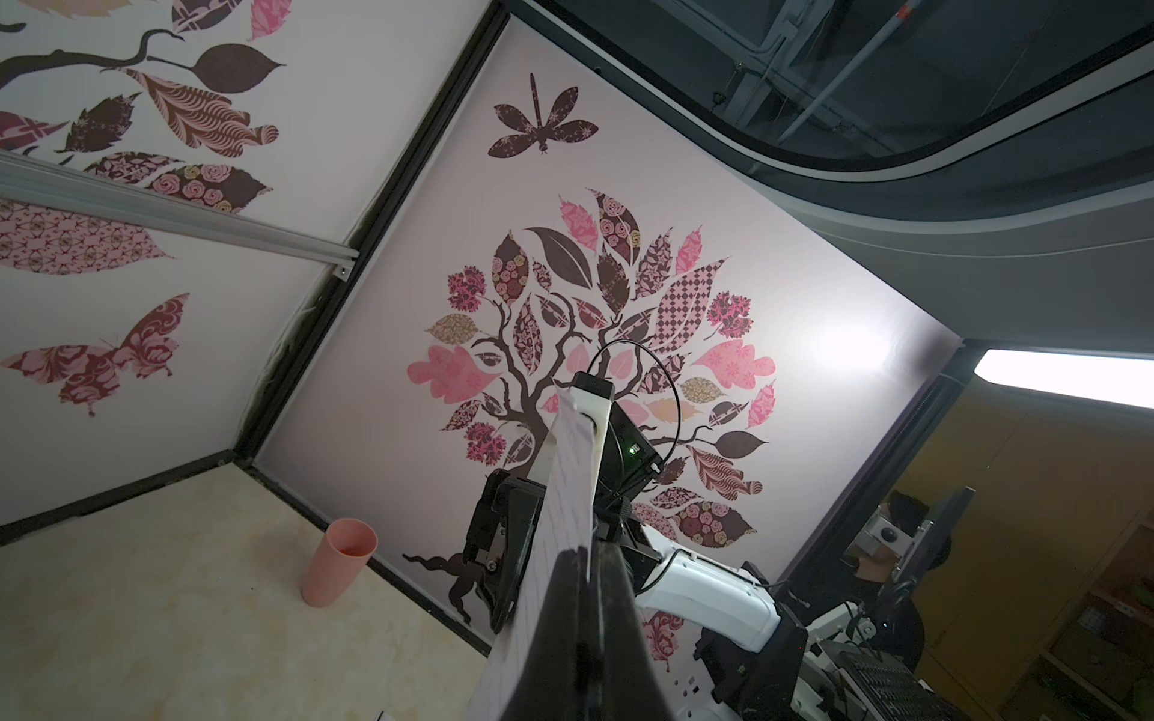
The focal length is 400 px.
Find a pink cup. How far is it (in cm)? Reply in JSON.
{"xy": [346, 547], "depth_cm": 66.0}
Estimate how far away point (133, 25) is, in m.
0.37
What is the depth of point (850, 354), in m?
0.76
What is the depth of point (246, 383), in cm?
75.3
